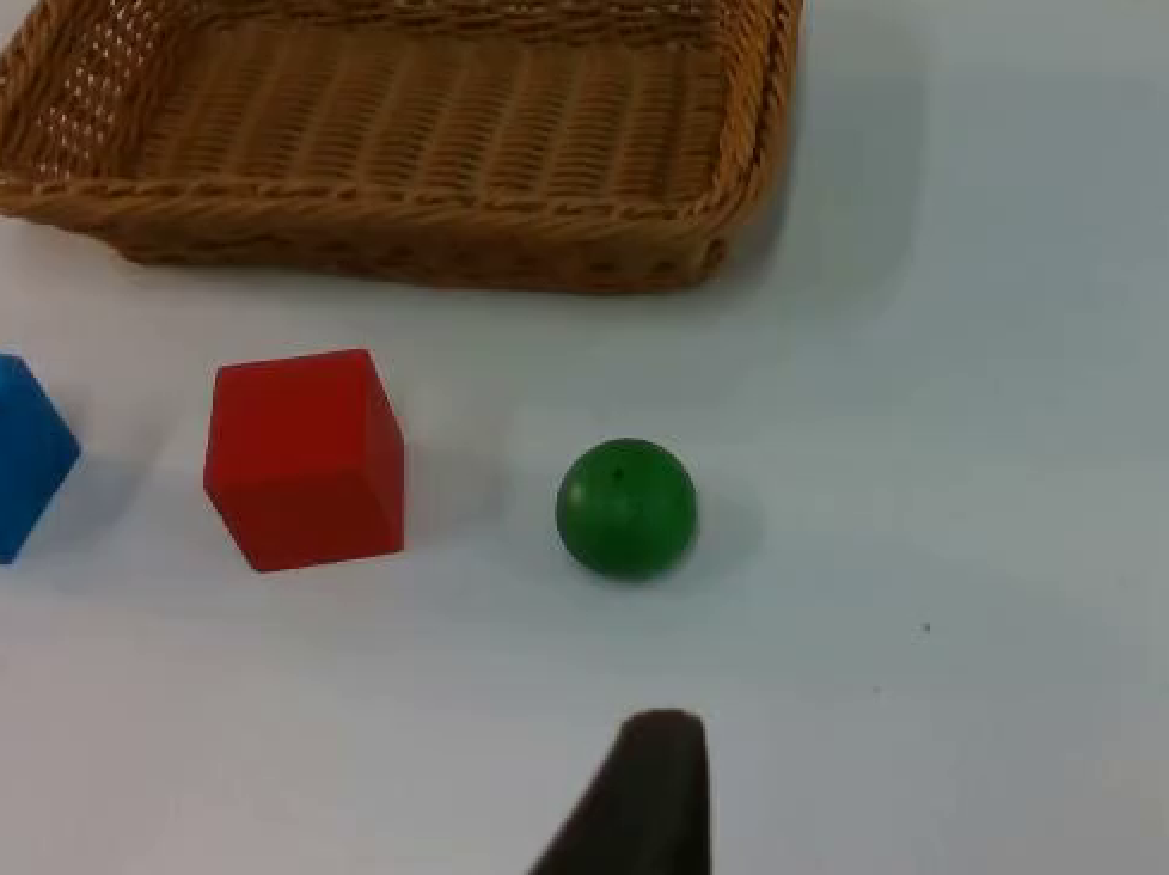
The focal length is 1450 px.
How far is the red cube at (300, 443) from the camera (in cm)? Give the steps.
True size ≈ 6.5 cm
Edge pixels: (290, 360), (316, 561)
Apparent size = √((316 - 290)² + (561 - 360)²) = 203 px
Distance from the camera = focal length × true size / apparent size = 1450 × 6.5 / 203 = 46.4 cm
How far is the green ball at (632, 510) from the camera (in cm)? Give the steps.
True size ≈ 4.3 cm
Edge pixels: (555, 510), (696, 510)
Apparent size = 696 - 555 = 141 px
Distance from the camera = focal length × true size / apparent size = 1450 × 4.3 / 141 = 44.2 cm
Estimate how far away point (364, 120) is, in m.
0.592
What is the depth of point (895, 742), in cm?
41.9
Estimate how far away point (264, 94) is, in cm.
60.7
